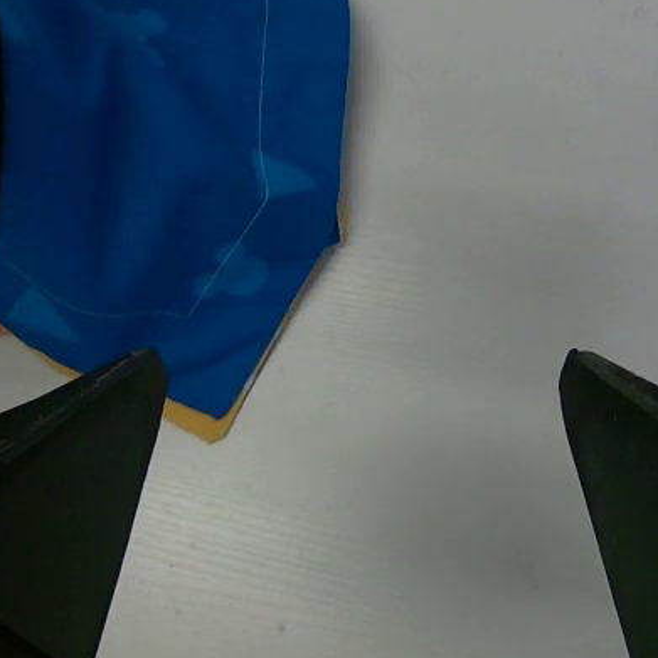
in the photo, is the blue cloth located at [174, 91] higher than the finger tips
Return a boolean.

True.

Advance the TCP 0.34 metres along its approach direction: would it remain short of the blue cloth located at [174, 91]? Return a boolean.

false

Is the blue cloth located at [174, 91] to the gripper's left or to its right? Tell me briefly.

Relative to the gripper, the blue cloth located at [174, 91] is on the left.

